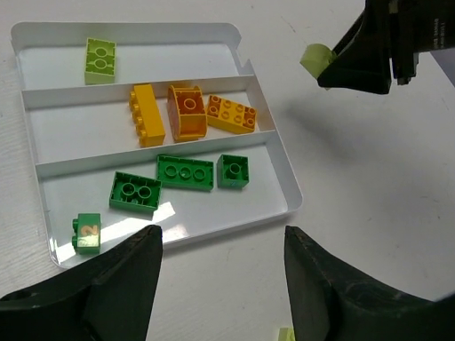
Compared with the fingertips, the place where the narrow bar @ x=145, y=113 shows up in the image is higher.
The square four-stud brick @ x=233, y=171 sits 26 centimetres from the gripper's fingertips.
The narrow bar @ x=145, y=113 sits 26 centimetres from the gripper's fingertips.
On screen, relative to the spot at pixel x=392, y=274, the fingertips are higher.
